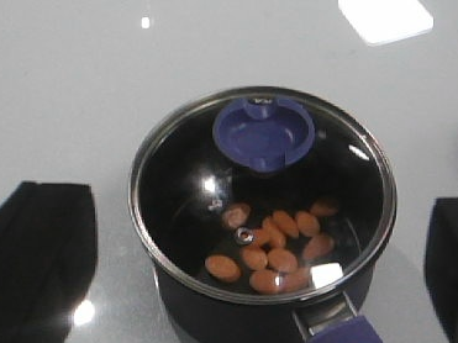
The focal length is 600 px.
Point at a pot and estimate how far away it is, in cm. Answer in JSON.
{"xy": [288, 269], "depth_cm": 42.5}
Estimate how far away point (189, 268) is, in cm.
43.1
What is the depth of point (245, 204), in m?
0.463
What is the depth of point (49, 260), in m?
0.087
